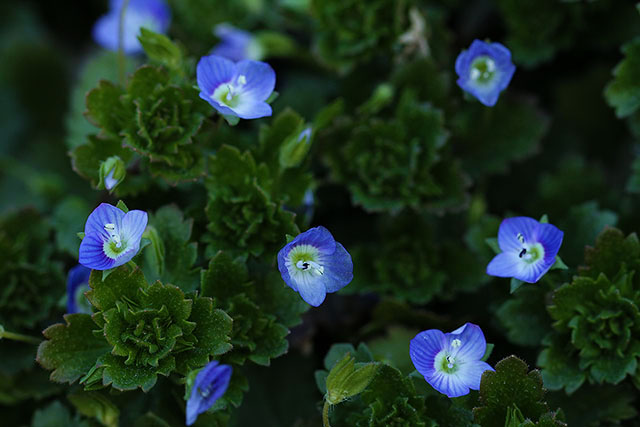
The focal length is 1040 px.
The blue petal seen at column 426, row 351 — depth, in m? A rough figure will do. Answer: The depth is 0.13 m.
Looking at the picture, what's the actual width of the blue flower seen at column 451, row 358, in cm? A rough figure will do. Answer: About 1 cm across.
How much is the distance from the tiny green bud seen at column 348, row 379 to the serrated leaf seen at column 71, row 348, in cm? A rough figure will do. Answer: Straight line: 4 cm.
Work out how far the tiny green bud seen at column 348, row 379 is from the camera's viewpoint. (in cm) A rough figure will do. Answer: 13 cm, roughly.
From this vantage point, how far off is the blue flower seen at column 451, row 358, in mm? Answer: Somewhere near 133 mm.
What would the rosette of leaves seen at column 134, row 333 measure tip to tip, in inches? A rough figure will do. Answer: Roughly 1 in at its longest.
